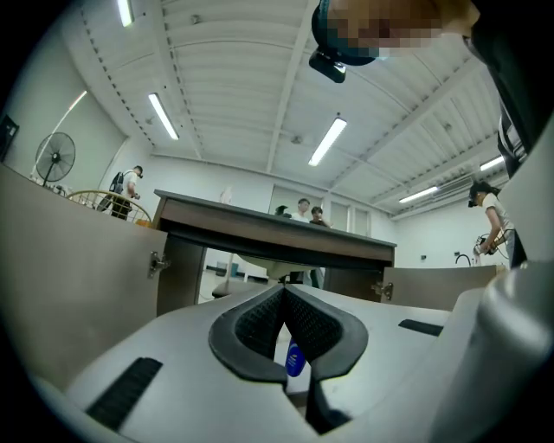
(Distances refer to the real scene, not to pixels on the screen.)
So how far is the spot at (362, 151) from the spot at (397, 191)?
1.8 metres

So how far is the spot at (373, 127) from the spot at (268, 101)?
1.8 metres

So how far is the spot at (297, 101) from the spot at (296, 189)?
2.3 metres

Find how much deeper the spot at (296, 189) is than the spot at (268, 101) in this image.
2.0 metres

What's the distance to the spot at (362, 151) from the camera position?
2.2 metres

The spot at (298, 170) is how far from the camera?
3.3 metres

